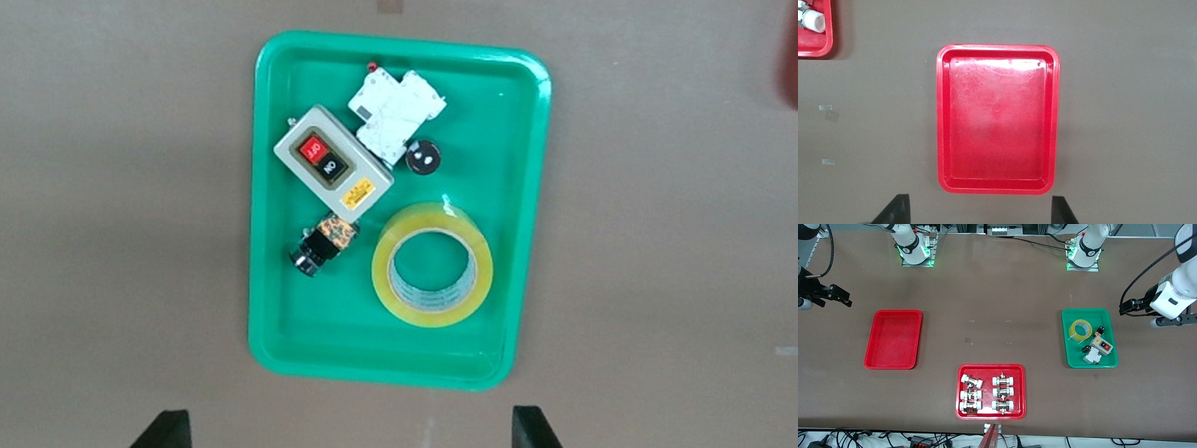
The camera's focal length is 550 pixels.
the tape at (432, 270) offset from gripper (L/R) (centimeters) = 5 right
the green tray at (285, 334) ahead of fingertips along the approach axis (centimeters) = 39
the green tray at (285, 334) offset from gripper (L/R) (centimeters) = 10 left
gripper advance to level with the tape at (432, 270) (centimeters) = 38
